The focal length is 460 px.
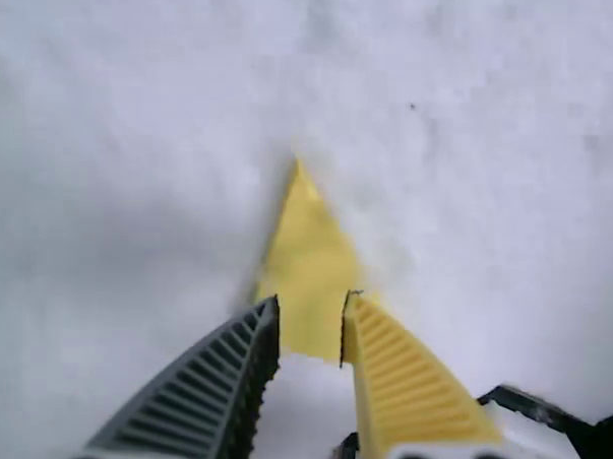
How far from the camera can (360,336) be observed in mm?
110

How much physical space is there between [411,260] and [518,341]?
0.198 ft

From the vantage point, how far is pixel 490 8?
0.12 metres

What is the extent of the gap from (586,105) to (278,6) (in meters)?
0.09

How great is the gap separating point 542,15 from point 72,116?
0.13 m

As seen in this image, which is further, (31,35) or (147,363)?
(147,363)

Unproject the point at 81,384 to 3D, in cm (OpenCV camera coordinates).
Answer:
(-8.7, 6.0, 17.8)

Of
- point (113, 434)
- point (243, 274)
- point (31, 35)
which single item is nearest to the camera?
point (113, 434)

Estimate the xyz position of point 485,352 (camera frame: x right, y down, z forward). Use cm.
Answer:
(7.0, 4.9, 18.1)

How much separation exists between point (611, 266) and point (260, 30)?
0.14m

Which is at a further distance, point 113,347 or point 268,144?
point 113,347

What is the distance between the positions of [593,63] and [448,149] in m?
0.04

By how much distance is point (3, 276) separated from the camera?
0.15 meters

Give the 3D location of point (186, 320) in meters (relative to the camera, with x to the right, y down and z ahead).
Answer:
(-0.043, 0.033, 0.166)

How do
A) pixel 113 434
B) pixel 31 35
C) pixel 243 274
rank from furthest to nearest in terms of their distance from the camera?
pixel 243 274 > pixel 31 35 > pixel 113 434

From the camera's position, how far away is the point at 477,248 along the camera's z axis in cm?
15.7

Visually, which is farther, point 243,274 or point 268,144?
point 243,274

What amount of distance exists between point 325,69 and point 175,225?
6.7cm

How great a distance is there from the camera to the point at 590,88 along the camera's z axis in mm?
132

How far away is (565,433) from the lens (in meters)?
0.20

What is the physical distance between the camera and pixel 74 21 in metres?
0.12

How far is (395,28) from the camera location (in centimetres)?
12.1

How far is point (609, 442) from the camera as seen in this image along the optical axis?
206 millimetres
